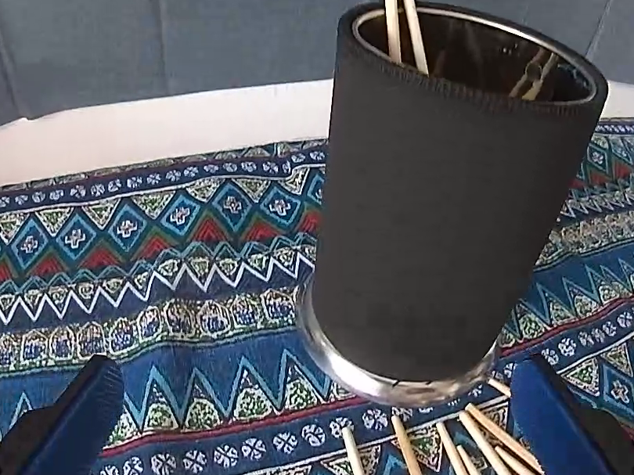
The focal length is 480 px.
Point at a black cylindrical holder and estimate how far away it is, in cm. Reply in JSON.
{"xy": [448, 175], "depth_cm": 15.1}
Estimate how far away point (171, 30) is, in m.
0.398
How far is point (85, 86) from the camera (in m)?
0.404
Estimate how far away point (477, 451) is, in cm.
20.9
